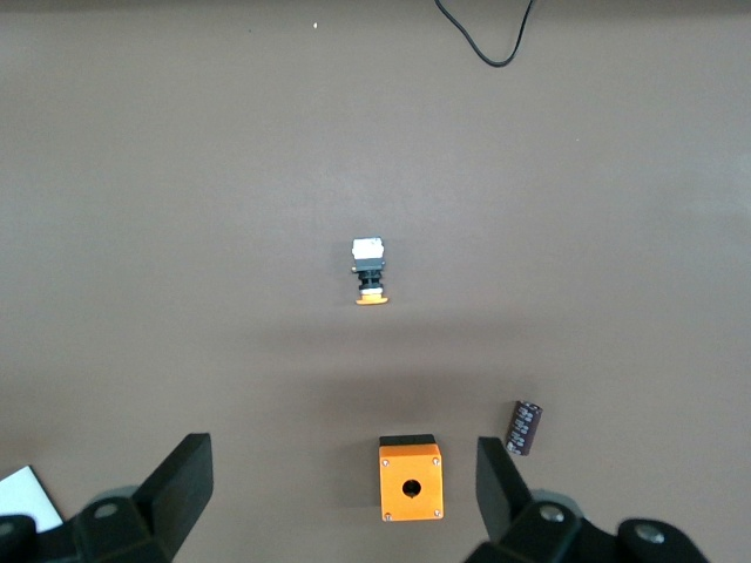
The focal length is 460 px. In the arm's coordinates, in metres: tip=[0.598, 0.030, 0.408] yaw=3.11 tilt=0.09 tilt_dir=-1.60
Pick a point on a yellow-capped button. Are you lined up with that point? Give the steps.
Yellow-capped button: at (372, 276)
Going straight down, the gripper lands at: (367, 320)
Error right in the picture ≈ 0.007 m
Error up in the picture ≈ 0.056 m
Picture right, in the arm's axes = (cos(yaw), sin(yaw)) = (cos(3.11), sin(3.11)) = (-1.000, 0.032)
Picture up, in the arm's axes = (-sin(yaw), cos(yaw)) = (-0.032, -1.000)
Move = error right × picture right + error up × picture up = 0.007 × (-1.000, 0.032) + 0.056 × (-0.032, -1.000) = (-0.009, -0.056) m
New position = tip + move = (0.598, 0.030) + (-0.009, -0.056) = (0.589, -0.026) m
Distance to move = √((-0.009)² + (-0.056)²) = 0.057 m
Lined up (within 0.02 m)? 0.057 ≥ 0.02, so no
